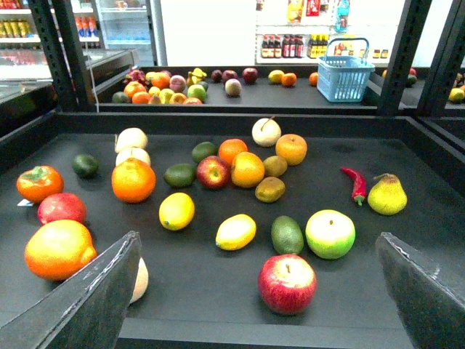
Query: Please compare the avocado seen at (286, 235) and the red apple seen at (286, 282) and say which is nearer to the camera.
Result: the red apple
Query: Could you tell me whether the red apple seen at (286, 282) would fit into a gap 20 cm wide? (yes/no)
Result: yes
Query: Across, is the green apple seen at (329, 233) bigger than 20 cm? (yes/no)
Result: no
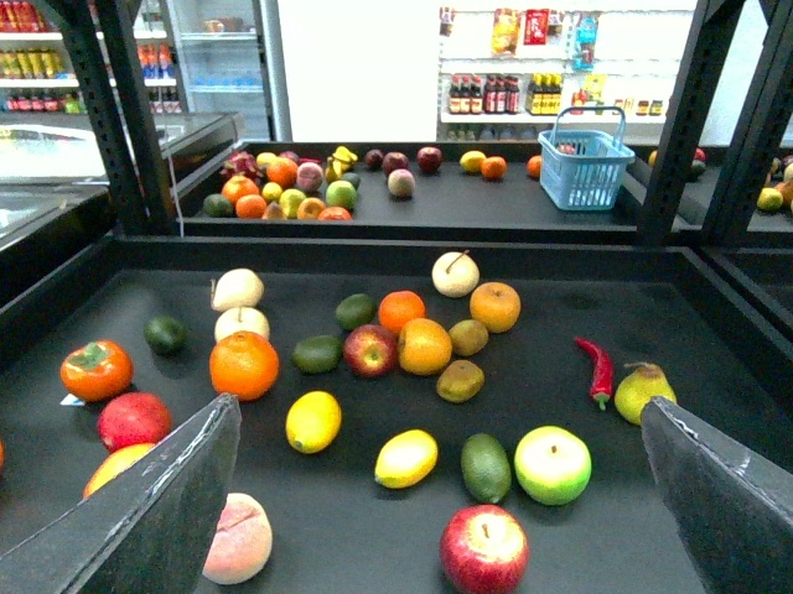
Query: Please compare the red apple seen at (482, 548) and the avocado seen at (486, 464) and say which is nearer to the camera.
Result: the red apple
